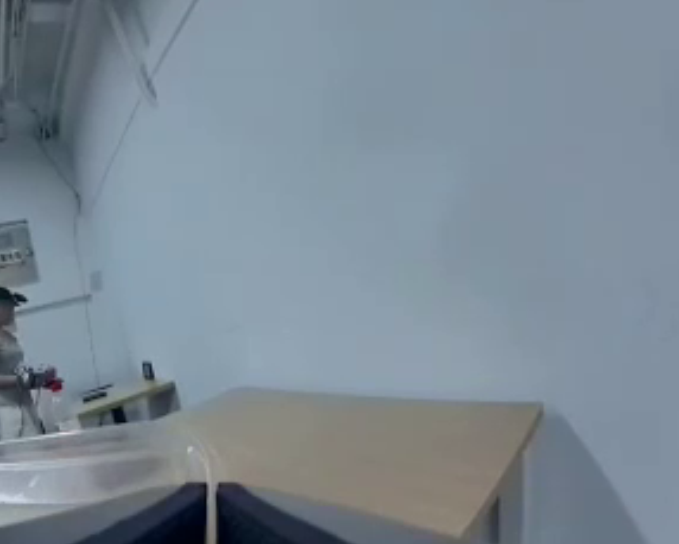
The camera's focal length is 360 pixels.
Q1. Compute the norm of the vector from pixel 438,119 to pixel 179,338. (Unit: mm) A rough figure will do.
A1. About 1491 mm.

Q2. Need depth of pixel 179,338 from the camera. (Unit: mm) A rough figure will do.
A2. About 1643 mm.

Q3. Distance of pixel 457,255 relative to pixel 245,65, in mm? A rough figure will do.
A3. About 822 mm.

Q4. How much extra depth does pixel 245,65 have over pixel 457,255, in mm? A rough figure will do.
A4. About 259 mm.

